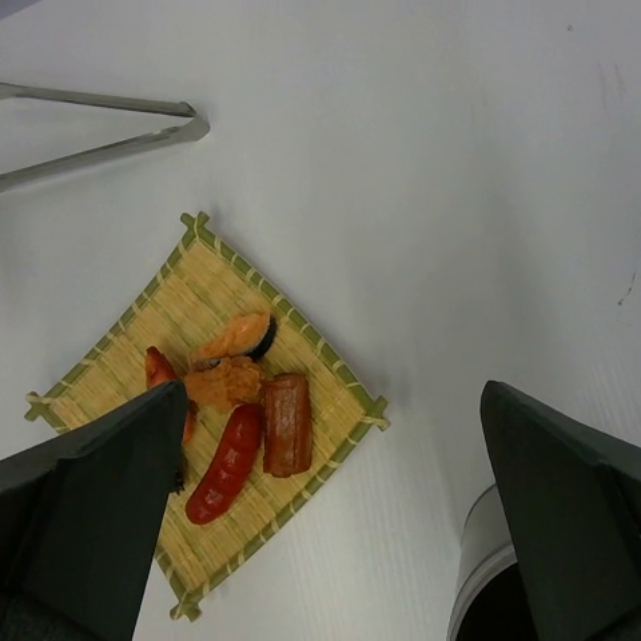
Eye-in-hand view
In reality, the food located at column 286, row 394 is three centimetres wide.
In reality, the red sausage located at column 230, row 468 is three centimetres wide.
